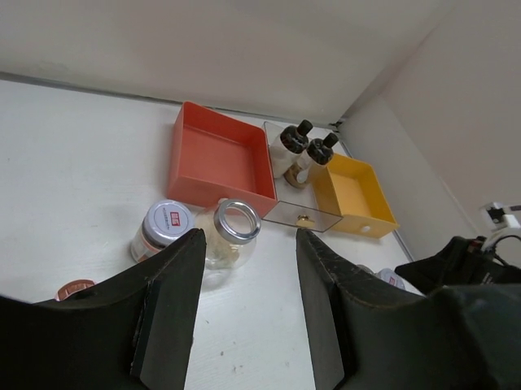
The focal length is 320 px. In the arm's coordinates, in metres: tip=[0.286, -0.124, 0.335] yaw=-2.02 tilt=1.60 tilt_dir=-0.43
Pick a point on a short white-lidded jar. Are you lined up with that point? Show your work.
Short white-lidded jar: at (168, 219)
Spot straight below the gripper: (118, 374)
Offset right in the picture ≈ 0.000 m
Offset up in the picture ≈ 0.159 m
Picture right, in the arm's axes = (cos(yaw), sin(yaw)) = (cos(-2.02), sin(-2.02)) = (-0.434, -0.901)
Picture up, in the arm's axes = (-sin(yaw), cos(yaw)) = (0.901, -0.434)
Move = offset right × picture right + offset up × picture up = 0.000 × (-0.434, -0.901) + 0.159 × (0.901, -0.434) = (0.143, -0.069) m
New position = tip + move = (0.286, -0.124) + (0.143, -0.069) = (0.429, -0.193) m
Length of the move = √(0.143² + (-0.069)²) = 0.159 m
Lined up (within 0.02 m)? 0.159 ≥ 0.02, so no
